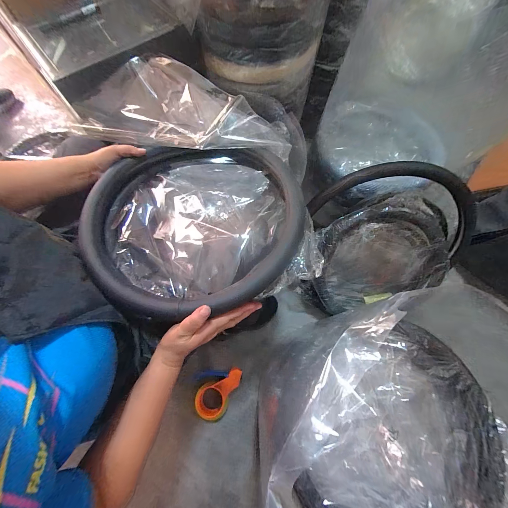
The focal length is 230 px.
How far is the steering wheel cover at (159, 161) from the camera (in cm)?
41.7
